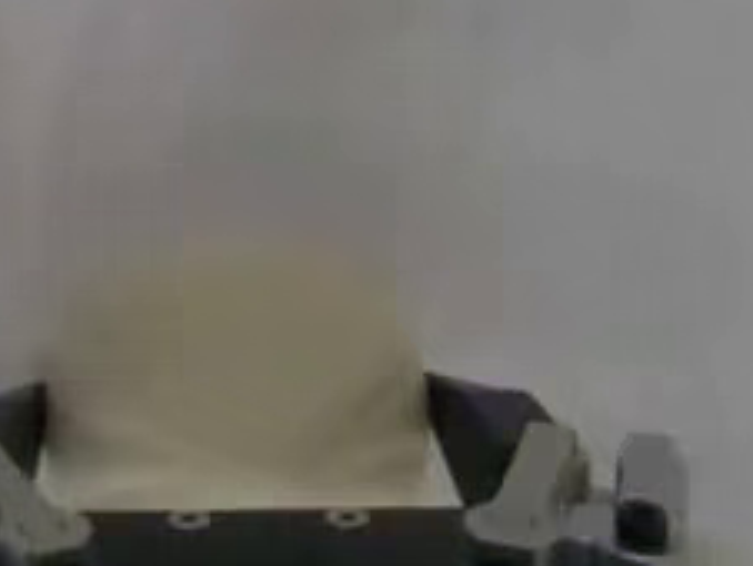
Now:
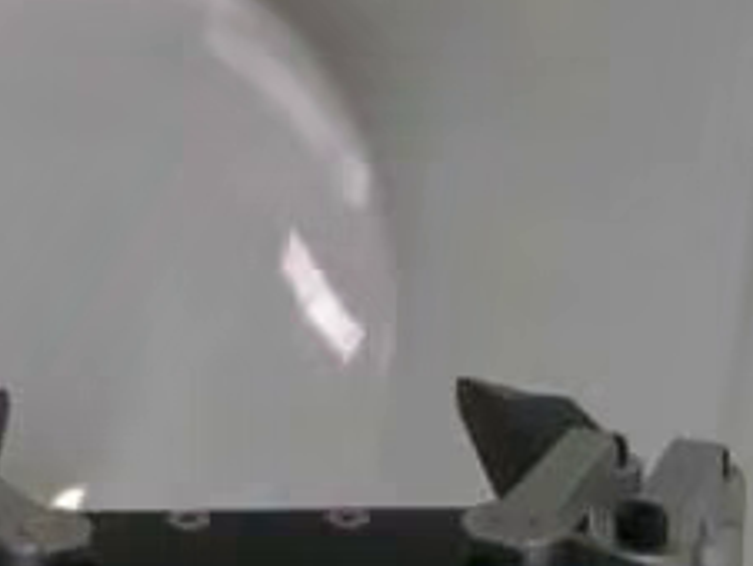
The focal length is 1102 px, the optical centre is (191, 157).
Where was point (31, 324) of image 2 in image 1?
[643, 300]
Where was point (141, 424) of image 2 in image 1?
out of view
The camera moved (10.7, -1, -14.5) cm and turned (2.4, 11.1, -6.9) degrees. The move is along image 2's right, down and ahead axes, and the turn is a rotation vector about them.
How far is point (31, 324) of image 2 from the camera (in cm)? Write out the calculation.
Same point in image 1: (643, 300)
Lens distortion: small
Corrected for the turn = (643, 300) rotated by (-2.4, -11.1, 6.9) degrees = (390, 376)
Shift in x = 390 - 31 = 359 px
Pixels from centre = 390 - 191 = 199 px
Depth = (focal length * move right - pixels from centre * move ahead) / shift = (1102 * 10.7 - 199 * (-14.5)) / 359 = (11791.4 - (-2885.5)) / 359 = 14676.9 / 359 = 40.9 cm
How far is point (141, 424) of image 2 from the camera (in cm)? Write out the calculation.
Same point in image 1: out of view, so can't triangulate
Depth by eye: about 42.0 cm
